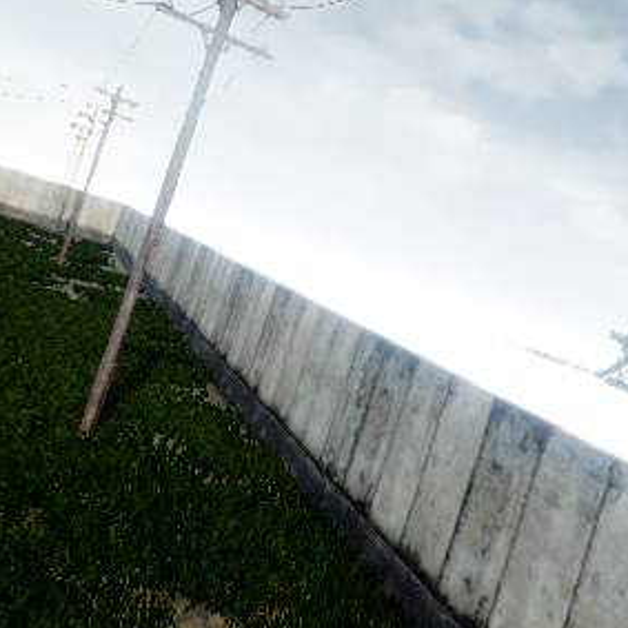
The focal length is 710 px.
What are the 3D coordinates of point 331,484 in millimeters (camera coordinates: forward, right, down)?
(14083, 457, 3258)

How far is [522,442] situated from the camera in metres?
9.37

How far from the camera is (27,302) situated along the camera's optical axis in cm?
2605

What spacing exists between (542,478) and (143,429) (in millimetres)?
9817

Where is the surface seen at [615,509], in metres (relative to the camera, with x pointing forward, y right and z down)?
(7.69, 3.40, 2.18)

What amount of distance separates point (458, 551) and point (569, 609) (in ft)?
7.41

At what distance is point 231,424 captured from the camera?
1820 centimetres

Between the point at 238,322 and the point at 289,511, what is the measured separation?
1048 centimetres

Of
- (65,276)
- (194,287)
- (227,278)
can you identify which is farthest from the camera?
(65,276)

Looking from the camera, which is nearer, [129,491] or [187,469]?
[129,491]

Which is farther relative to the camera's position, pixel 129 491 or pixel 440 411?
pixel 129 491

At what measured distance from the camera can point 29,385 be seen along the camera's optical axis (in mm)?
16541

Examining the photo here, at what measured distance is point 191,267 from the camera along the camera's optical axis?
102 feet

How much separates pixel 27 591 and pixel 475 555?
5.52 metres

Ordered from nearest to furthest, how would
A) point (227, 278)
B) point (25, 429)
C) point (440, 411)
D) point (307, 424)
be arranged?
point (440, 411) < point (25, 429) < point (307, 424) < point (227, 278)

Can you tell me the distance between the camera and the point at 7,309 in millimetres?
24217

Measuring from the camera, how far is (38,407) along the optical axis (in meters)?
15.3

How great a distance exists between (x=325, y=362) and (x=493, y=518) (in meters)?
6.95

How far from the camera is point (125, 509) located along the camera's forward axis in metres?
11.7

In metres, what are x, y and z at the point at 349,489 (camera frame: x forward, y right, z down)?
(13.45, 0.76, 3.21)

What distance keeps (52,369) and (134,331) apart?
7.68 meters

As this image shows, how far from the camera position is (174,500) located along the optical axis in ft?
42.4

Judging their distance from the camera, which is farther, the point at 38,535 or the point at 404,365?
the point at 404,365
